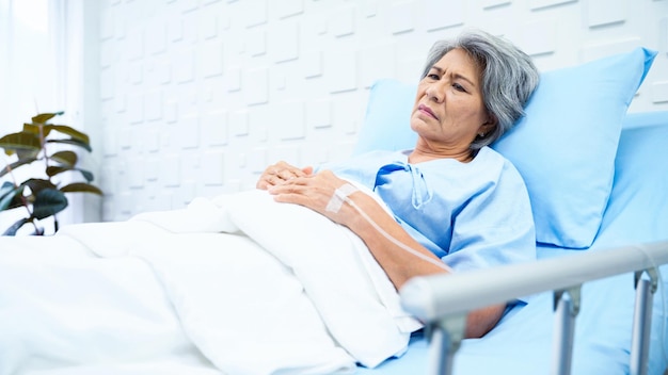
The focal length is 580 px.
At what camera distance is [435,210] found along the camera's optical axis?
1.33 meters

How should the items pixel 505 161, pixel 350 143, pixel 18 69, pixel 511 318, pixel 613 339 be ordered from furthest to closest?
pixel 18 69 > pixel 350 143 > pixel 505 161 > pixel 511 318 > pixel 613 339

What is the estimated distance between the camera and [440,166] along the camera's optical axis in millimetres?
1461

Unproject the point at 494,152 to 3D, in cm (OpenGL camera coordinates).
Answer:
(41, 9, -147)

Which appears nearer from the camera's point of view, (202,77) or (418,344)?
(418,344)

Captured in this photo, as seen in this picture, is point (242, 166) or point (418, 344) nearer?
point (418, 344)

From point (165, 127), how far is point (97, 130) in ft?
2.38

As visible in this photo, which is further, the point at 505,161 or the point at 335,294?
the point at 505,161

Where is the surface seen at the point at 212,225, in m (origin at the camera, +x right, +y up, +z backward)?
(-0.24, -0.08, -1.17)

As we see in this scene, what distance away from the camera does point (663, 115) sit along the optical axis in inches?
56.3

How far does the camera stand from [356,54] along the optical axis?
7.94 ft

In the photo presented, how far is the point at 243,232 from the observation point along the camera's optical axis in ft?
3.87

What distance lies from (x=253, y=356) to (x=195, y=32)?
2.61 m

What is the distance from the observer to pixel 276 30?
2.75 m

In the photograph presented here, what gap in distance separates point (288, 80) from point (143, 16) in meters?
1.29

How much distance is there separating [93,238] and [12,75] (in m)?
2.99

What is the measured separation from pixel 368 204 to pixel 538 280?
0.71 m

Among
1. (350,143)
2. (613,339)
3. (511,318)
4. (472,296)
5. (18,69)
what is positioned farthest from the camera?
(18,69)

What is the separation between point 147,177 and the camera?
11.3 feet

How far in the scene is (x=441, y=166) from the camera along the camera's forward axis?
57.5 inches

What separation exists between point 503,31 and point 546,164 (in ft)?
2.46

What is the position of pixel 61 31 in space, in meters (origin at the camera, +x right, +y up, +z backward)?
(-1.77, 1.01, -3.76)

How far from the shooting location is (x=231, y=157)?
2.96 meters
